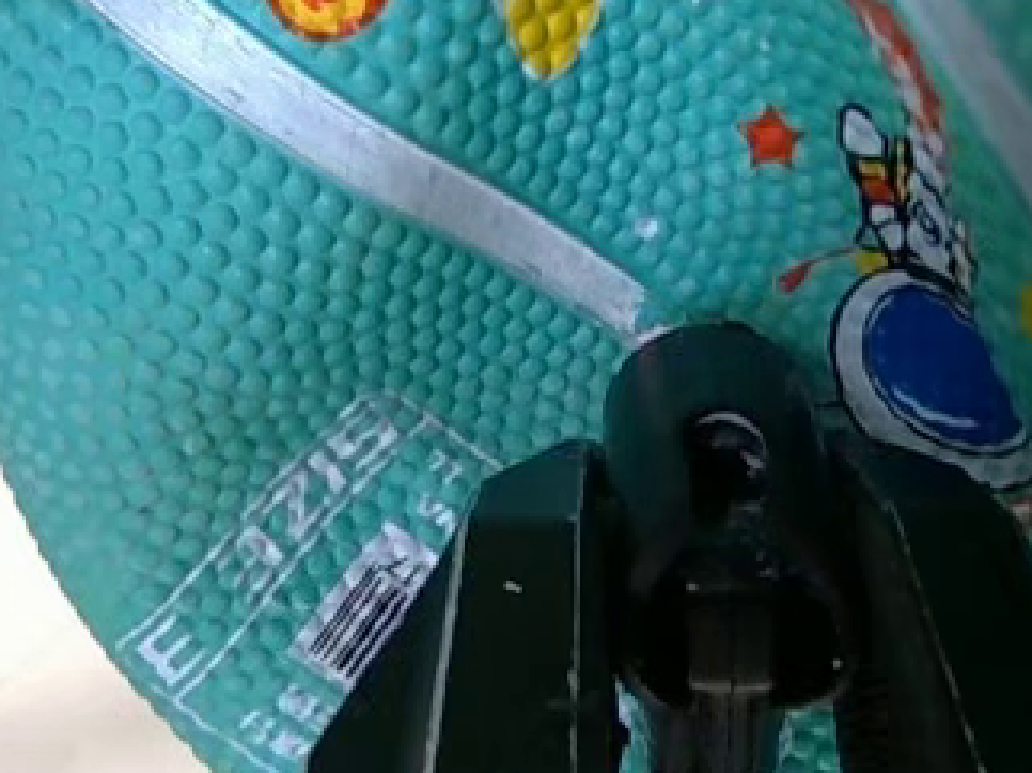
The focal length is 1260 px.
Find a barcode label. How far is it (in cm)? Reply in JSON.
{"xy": [347, 630], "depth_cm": 10.7}
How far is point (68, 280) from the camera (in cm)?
9.8
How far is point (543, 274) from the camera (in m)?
0.10
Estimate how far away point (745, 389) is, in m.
0.09
